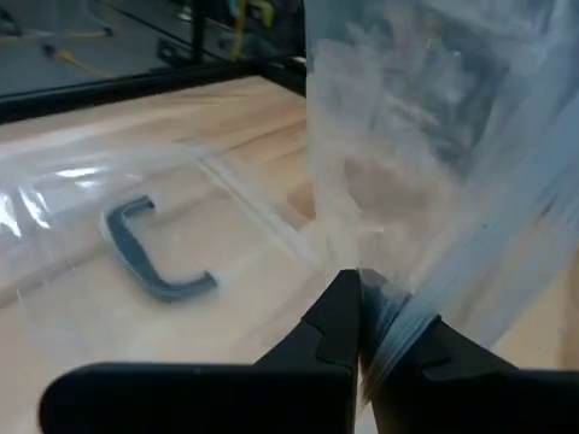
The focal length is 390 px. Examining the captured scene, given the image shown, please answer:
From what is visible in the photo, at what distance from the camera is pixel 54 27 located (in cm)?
295.8

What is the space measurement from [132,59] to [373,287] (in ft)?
10.24

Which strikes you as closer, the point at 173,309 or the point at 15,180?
the point at 173,309

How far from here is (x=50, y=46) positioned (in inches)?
103.97

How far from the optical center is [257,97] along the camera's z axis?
1.855ft

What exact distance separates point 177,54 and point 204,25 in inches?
11.99

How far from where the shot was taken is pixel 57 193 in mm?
312

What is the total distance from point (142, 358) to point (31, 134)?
0.27 m

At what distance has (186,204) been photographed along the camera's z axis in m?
0.33

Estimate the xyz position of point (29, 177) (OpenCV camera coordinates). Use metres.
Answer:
(-0.207, -0.031, 0.321)

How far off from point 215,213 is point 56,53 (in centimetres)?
282.7

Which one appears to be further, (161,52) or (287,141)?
(161,52)

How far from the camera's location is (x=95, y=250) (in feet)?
0.90

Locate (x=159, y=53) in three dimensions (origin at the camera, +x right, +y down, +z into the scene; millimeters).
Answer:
(-971, -1229, 2987)

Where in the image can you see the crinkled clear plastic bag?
(463,157)

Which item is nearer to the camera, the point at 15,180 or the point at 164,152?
the point at 15,180

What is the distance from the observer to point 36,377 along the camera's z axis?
199 mm

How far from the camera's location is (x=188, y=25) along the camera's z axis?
3687mm
